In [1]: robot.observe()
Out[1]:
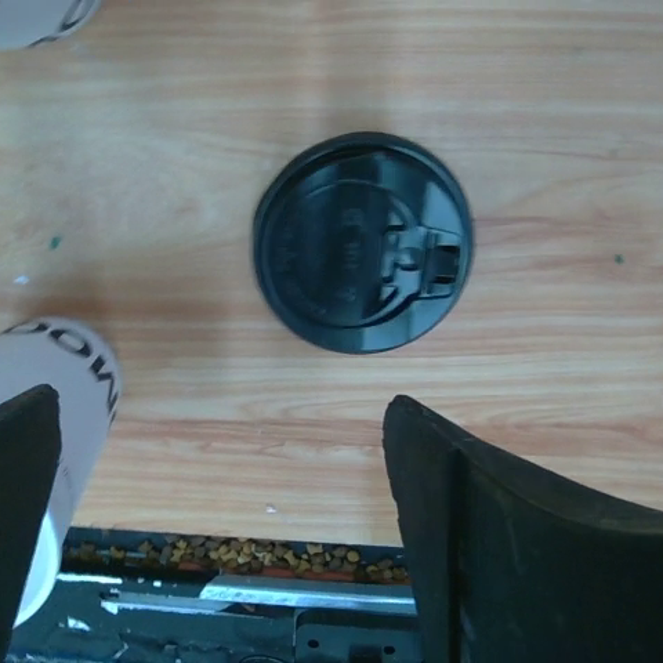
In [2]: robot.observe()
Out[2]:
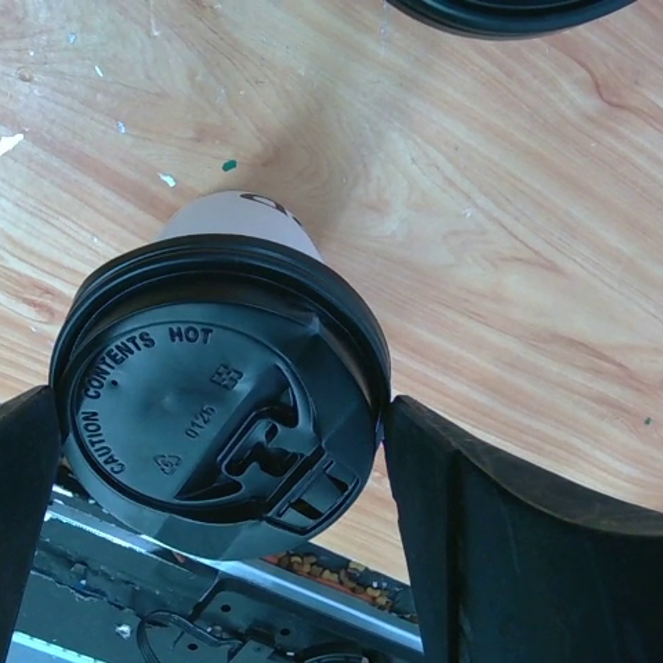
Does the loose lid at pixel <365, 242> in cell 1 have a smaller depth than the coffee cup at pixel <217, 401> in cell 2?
no
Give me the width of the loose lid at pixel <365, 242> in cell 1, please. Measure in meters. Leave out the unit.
0.085
